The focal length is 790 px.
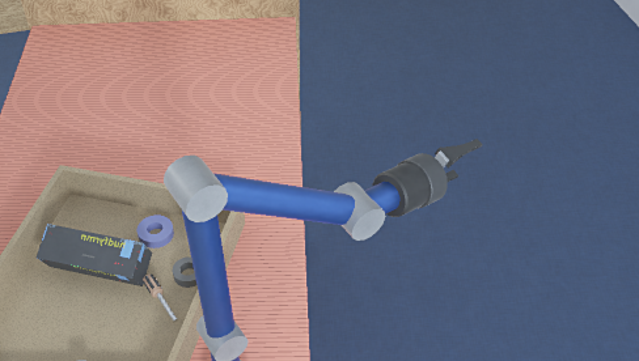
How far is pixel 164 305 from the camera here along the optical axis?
1436 millimetres

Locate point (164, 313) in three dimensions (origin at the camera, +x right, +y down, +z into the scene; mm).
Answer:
(-288, 246, 1442)

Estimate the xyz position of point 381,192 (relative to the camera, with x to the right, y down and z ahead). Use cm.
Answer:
(9.0, 1.8, 116.6)

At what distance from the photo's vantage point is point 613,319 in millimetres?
2602

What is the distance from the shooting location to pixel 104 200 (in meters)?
1.643

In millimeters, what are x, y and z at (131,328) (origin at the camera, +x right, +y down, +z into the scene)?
(-343, 271, 1417)

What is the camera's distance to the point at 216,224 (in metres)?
1.030

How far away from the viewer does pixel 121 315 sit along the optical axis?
143.6cm

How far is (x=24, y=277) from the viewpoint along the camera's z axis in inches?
58.86

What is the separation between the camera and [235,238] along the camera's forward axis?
5.069 feet

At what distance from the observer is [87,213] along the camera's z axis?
1.616 metres

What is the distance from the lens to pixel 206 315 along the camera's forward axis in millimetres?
1162
